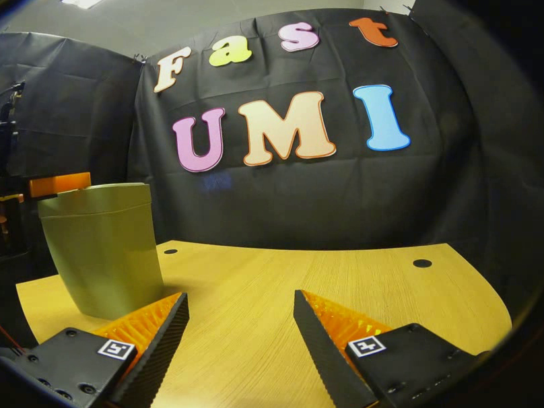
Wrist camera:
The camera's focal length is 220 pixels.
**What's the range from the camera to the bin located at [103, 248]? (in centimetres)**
25.6

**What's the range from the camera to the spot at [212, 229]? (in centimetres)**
96.0

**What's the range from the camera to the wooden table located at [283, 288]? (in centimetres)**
46.2

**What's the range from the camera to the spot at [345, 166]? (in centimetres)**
76.1

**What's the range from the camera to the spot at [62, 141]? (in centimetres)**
69.6

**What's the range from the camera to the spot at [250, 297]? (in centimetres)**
42.6

